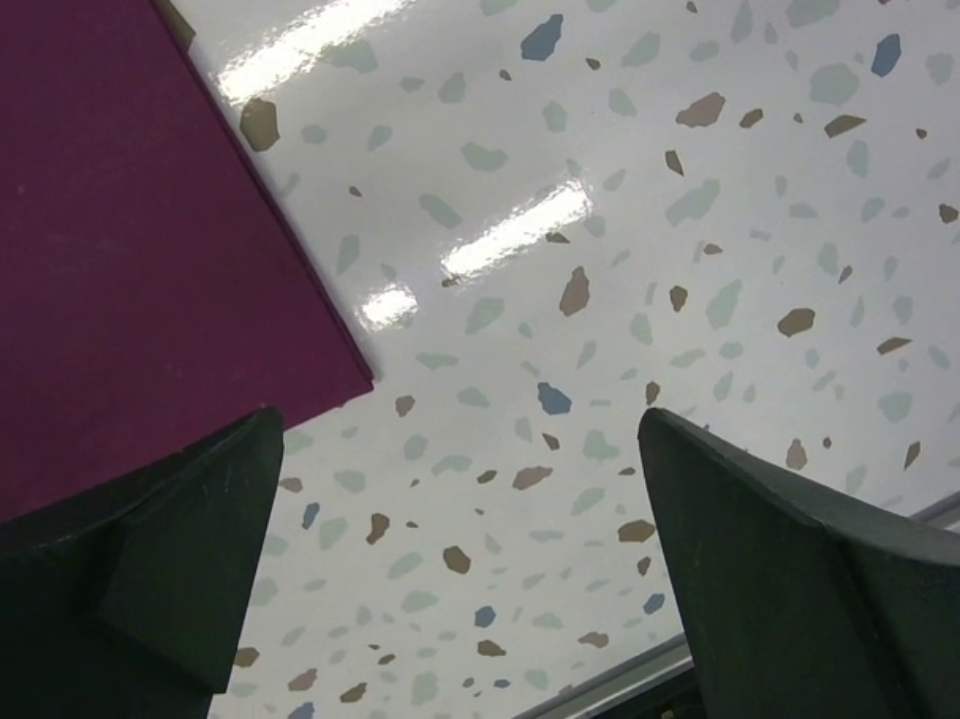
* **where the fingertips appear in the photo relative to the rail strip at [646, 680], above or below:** Above
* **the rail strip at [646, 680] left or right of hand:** Right
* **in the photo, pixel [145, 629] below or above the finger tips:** Below
